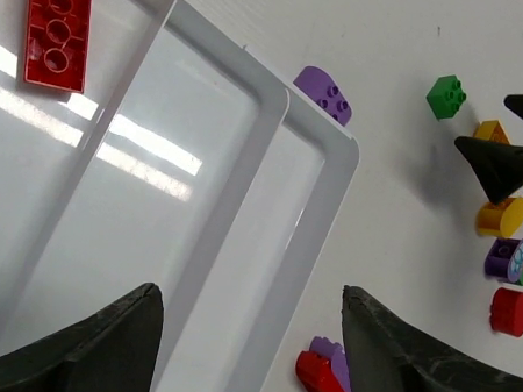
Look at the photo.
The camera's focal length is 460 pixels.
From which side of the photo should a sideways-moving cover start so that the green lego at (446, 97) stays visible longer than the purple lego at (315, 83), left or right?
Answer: Left.
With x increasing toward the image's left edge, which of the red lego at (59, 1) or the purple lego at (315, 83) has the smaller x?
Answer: The purple lego.
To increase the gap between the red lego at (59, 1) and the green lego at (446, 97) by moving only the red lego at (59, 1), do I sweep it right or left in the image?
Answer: Left.
